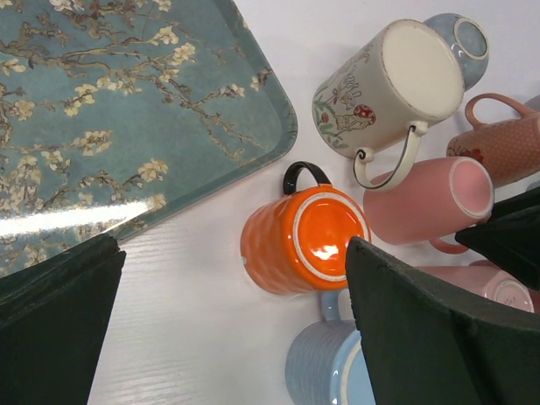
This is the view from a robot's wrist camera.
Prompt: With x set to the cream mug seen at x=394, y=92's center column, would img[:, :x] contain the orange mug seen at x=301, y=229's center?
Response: yes

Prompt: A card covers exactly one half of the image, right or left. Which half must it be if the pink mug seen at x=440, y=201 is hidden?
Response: right

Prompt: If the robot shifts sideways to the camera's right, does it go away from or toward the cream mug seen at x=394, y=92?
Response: toward

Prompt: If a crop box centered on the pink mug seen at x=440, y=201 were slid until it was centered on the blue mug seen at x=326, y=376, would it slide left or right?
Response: left

